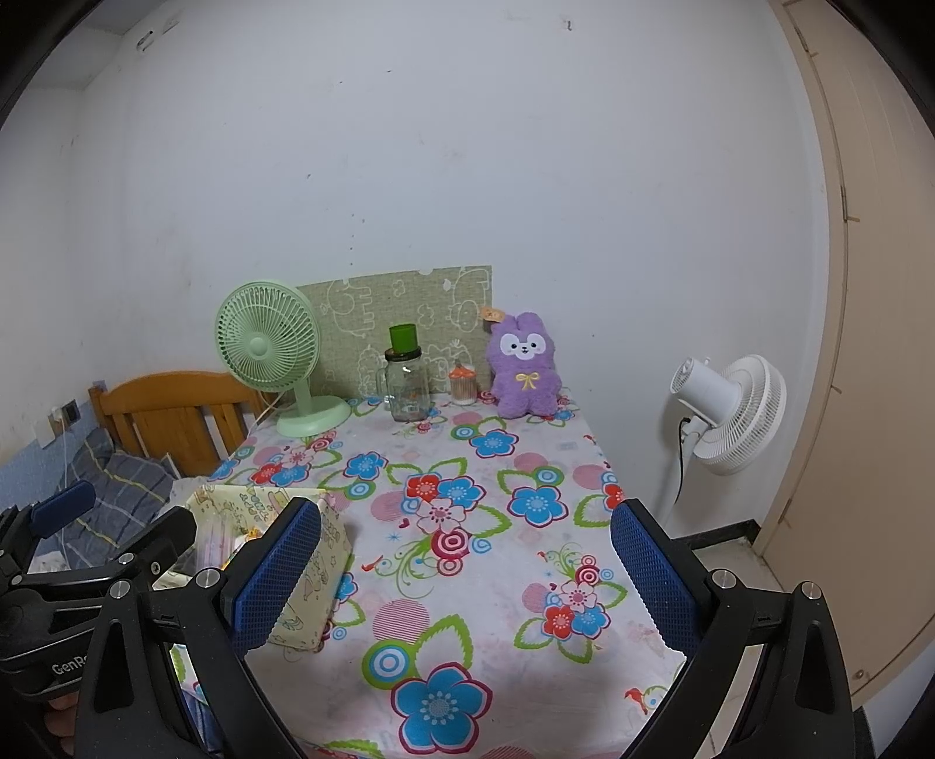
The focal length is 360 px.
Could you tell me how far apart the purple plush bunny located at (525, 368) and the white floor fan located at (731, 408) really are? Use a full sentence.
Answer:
In the real scene, the purple plush bunny and the white floor fan are separated by 46.8 centimetres, point to point.
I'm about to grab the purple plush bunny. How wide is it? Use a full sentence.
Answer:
The purple plush bunny is approximately 13.0 centimetres in width.
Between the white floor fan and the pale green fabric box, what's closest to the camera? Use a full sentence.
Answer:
From the camera's viewpoint, the closer of the white floor fan and the pale green fabric box is the pale green fabric box.
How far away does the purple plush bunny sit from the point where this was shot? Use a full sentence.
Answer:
From the lens, the purple plush bunny is about 68.3 centimetres away.
